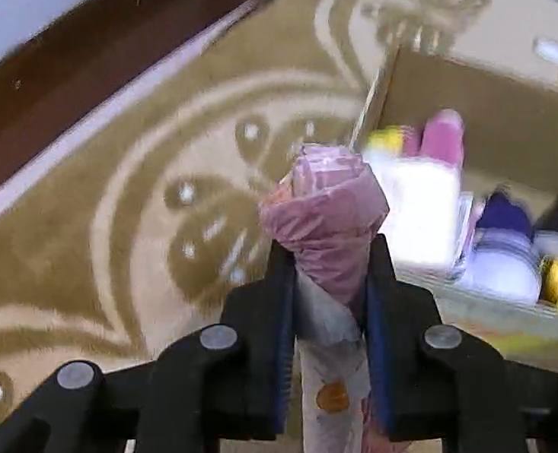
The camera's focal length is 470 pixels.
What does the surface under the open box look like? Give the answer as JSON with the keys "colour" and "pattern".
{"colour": "tan and cream", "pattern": "curving decorative shapes"}
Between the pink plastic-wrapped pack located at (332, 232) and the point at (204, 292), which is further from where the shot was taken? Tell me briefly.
I think the point at (204, 292).
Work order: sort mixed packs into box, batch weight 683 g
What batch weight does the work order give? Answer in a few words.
683 g
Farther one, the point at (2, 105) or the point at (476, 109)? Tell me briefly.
The more distant is the point at (2, 105).
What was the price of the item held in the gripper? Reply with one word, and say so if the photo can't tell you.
Unknown
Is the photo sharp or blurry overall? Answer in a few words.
Somewhat blurry overall
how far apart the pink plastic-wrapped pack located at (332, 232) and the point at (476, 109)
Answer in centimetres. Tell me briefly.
~23.6 cm
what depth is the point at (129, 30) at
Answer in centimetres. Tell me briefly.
That's 112.7 cm.
